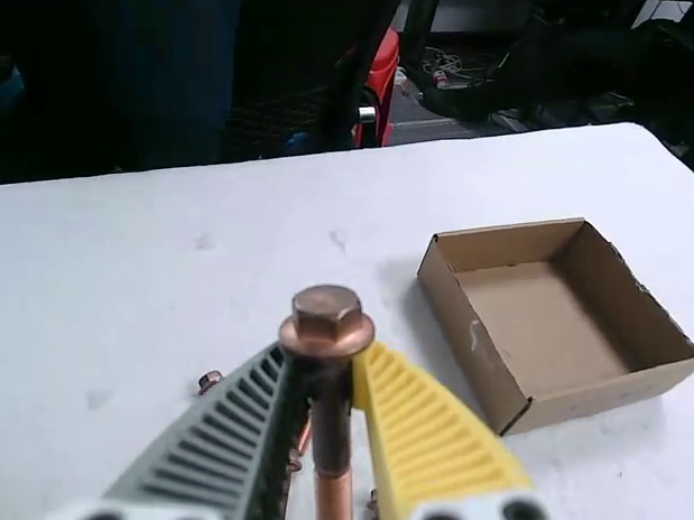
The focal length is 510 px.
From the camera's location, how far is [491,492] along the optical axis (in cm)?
7.7

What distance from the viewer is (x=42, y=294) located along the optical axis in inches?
14.18

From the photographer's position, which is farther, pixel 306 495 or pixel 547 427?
pixel 547 427

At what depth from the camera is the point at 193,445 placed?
0.279 ft

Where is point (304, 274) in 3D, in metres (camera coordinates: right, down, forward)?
(-0.035, 0.011, 0.411)

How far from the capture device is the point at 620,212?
542 mm

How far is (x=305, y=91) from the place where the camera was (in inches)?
27.80

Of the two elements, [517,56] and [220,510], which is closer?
[220,510]

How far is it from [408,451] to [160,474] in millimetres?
41

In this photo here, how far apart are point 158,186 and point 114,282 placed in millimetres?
112

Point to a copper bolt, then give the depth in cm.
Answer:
(327, 361), 11.3 cm

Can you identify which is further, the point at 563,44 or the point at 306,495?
the point at 563,44

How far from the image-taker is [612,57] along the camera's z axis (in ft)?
4.936

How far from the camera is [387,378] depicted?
10.7 centimetres

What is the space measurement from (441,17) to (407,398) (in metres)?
2.215

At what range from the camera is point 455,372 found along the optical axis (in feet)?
1.211

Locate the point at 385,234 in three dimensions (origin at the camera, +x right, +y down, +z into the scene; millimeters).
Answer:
(35, -23, 458)

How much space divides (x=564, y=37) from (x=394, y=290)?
1450 mm
